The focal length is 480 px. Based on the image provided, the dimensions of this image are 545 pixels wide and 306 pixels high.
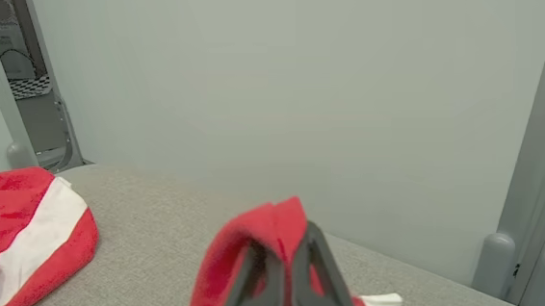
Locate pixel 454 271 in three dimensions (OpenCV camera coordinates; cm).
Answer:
(26.2, 17.2, 67.5)

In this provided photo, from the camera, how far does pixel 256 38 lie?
0.716 metres

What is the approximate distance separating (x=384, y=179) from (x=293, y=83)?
193mm

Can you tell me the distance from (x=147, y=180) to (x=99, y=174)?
61 mm

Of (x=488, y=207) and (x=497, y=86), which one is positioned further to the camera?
(x=488, y=207)

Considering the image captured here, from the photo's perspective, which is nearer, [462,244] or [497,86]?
[497,86]

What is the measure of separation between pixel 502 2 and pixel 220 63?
16.39 inches

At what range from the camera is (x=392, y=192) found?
0.685 m

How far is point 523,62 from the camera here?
520 millimetres

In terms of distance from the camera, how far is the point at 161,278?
1.226 ft

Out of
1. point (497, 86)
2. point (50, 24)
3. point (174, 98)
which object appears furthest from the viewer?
point (50, 24)

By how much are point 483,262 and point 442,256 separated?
0.195 ft

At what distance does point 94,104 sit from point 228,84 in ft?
1.316

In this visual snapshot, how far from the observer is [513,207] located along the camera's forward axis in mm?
589

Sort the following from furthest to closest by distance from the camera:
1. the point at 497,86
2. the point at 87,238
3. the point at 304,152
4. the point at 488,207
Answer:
the point at 304,152 > the point at 488,207 > the point at 497,86 > the point at 87,238

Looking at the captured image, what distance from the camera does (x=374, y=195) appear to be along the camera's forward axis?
707mm

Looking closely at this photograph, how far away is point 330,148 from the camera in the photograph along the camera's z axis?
2.352 ft

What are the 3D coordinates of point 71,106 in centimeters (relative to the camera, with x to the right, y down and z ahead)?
(-45.6, -10.5, 109.6)

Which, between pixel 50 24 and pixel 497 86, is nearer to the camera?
pixel 497 86

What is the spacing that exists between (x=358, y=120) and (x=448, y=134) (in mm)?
123

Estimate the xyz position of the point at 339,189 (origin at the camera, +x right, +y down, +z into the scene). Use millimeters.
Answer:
(105, 57, 740)

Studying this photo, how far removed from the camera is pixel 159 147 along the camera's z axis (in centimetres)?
96.8

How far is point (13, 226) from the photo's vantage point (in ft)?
1.316
